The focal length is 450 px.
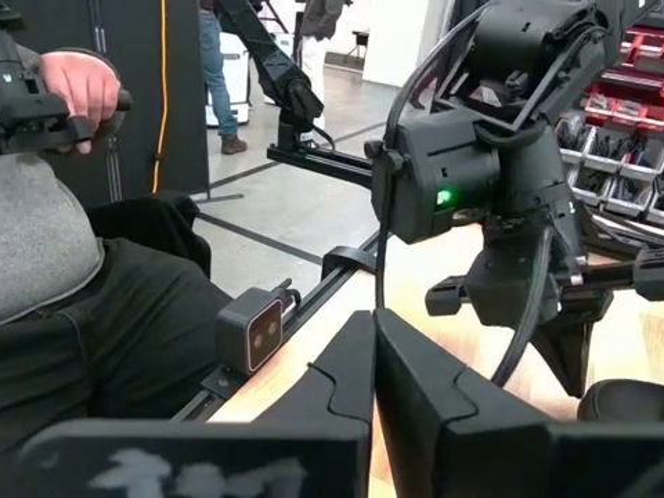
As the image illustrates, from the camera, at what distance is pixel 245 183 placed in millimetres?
2601

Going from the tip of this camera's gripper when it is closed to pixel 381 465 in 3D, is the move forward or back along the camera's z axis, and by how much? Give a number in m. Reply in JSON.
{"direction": "forward", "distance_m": 0.162}

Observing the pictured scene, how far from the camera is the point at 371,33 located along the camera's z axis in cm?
481.8

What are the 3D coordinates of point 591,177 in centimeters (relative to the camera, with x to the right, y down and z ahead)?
(108.7, -29.9, 188.7)

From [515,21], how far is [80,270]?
0.570m

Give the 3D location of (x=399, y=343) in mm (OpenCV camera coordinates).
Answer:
(13, 18, 85)

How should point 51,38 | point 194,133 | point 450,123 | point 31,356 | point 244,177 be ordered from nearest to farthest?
point 450,123 → point 31,356 → point 51,38 → point 194,133 → point 244,177

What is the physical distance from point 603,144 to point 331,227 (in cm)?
123.8

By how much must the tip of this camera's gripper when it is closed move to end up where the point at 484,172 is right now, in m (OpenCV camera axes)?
(0.088, -0.068, 0.179)

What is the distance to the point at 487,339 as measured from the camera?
0.393 m

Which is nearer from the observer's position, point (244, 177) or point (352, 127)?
point (244, 177)

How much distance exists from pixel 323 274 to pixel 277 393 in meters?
0.188

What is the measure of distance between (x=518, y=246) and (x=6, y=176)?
1.814 ft

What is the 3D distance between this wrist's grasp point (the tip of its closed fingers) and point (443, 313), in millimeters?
267

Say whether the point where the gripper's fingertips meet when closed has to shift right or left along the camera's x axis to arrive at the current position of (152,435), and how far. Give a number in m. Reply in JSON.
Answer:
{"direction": "left", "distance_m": 0.024}

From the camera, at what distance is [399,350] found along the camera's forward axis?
8.1cm

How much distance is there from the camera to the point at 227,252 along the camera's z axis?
1.896 metres

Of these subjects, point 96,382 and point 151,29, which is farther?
point 151,29

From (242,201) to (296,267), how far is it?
68.9 cm

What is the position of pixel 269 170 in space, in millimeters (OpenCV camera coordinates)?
(-392, -486, 2807)

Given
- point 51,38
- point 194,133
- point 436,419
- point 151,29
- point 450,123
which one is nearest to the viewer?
point 436,419

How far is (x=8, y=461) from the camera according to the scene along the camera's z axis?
468 millimetres

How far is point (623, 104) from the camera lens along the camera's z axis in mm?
1833

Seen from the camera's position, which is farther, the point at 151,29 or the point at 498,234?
the point at 151,29

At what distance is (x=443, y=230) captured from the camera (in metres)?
0.297

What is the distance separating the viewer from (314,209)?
237.3 cm

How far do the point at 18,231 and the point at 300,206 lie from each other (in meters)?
1.896
